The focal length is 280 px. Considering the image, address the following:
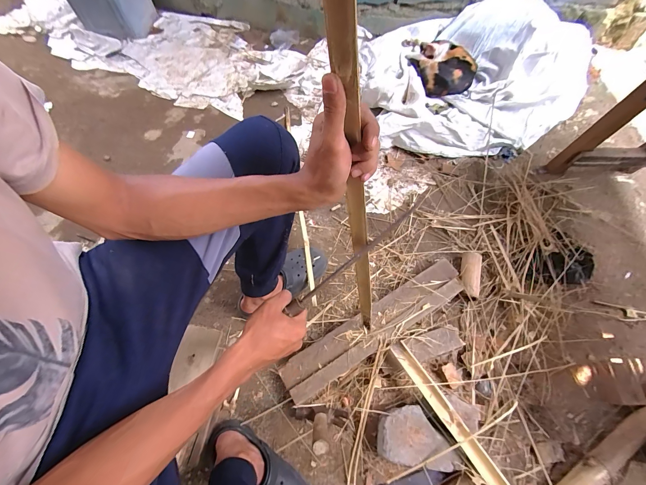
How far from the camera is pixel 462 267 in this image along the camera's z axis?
2.705ft

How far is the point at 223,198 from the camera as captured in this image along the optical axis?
327mm

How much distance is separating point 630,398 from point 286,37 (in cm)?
168.5

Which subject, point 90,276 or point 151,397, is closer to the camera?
point 151,397

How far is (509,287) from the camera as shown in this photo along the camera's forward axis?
79.8cm

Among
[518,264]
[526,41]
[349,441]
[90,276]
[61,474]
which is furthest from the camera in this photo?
[526,41]

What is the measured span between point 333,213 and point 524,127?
2.660 ft

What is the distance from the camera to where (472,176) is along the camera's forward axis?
1001 millimetres

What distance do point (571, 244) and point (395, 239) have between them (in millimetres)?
486

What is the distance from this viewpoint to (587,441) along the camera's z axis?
2.238 ft

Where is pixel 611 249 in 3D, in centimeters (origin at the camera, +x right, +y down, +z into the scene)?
(91.6, 2.4, 89.6)

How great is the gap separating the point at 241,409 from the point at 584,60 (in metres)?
1.642

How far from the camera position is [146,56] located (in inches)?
46.80

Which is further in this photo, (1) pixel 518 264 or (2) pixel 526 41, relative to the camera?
(2) pixel 526 41

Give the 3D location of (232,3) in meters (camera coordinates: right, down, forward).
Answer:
(-0.414, -1.085, 1.281)

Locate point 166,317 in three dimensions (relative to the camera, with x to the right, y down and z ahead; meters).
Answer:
(-0.213, 0.103, 0.384)

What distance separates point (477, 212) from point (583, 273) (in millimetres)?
326

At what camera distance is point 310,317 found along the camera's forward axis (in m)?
0.794

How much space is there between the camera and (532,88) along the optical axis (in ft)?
3.504

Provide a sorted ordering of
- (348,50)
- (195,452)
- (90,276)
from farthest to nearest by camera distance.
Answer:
(195,452) → (90,276) → (348,50)

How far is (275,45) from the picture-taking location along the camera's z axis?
1.289 metres

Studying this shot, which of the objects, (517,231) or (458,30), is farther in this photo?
(458,30)

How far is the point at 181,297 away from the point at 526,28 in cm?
145.7
